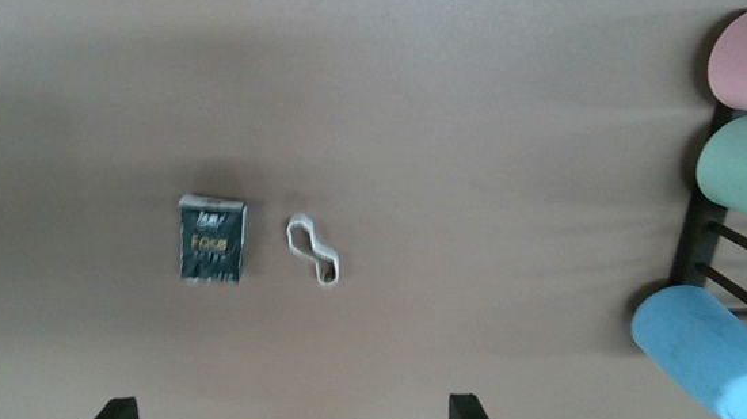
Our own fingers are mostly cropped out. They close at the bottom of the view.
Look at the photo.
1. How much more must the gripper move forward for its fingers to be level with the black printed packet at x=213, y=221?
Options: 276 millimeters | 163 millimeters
276 millimeters
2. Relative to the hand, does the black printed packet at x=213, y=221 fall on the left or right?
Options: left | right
left
